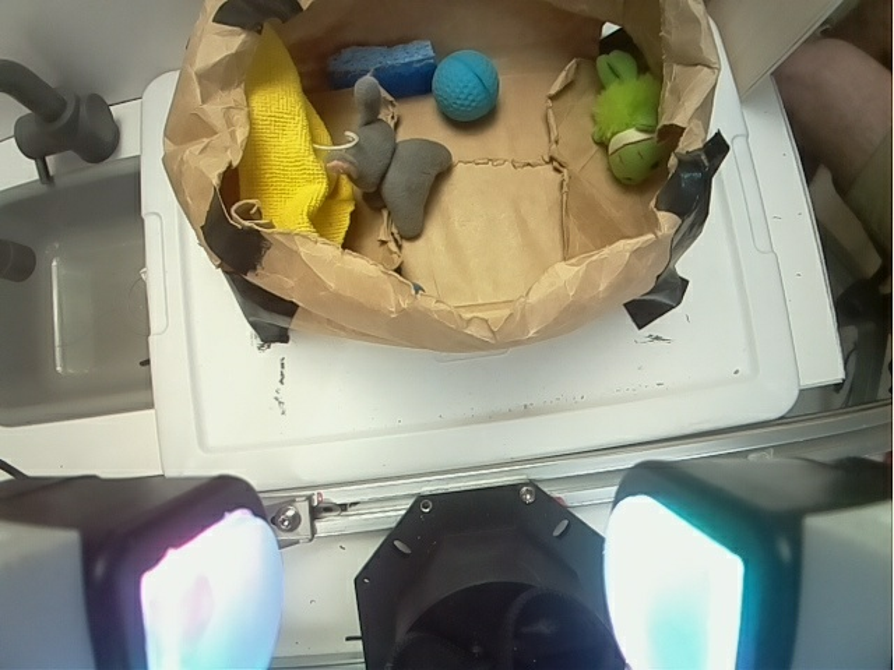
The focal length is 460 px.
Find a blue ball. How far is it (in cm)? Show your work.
Position in the image: (464, 84)
Edge pixels: (465, 50), (465, 122)
Size in the image = 122 - 50 = 72 px
True size: about 4.1 cm
Depth = focal length * true size / size in the image = 460 * 4.1 / 72 = 26.2 cm
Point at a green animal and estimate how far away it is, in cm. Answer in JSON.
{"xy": [629, 115], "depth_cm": 26.6}
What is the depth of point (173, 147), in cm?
19.6
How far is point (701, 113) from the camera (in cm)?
20.0
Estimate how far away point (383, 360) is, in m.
0.29
